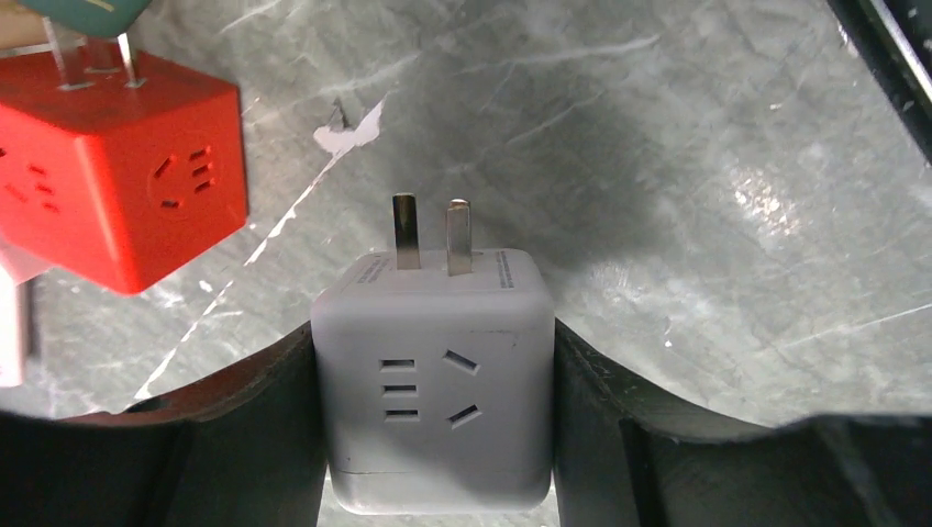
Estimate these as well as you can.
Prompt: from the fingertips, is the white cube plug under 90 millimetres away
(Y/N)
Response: Y

